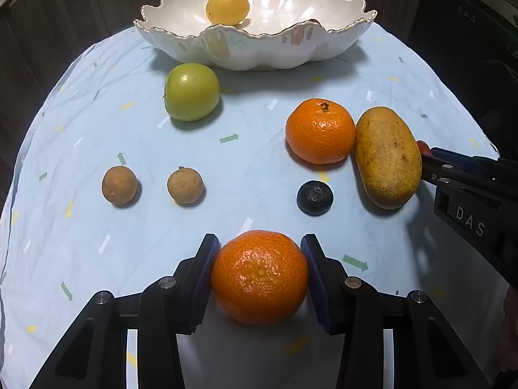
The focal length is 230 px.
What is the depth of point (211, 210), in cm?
13.8
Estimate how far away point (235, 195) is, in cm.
14.3
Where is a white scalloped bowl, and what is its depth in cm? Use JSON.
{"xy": [317, 14], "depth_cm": 26.7}
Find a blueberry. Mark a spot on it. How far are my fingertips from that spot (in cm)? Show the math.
Where the fingertips would meet: pixel (259, 241), depth ≈ 13.1 cm
Blueberry: pixel (315, 196), depth ≈ 13.0 cm
Forward = object depth − fingertip depth = 13.0 − 13.1 = -0.1 cm
Right of the fingertips ≈ 3.2 cm
Down from the fingertips ≈ -2.6 cm
Straight-line distance = √(forward² + right² + down²) = √((-0.1)² + 3.2² + (-2.6)²) = 4.1 cm
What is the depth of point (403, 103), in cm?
18.9
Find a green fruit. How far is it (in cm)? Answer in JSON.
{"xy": [192, 88], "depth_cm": 15.0}
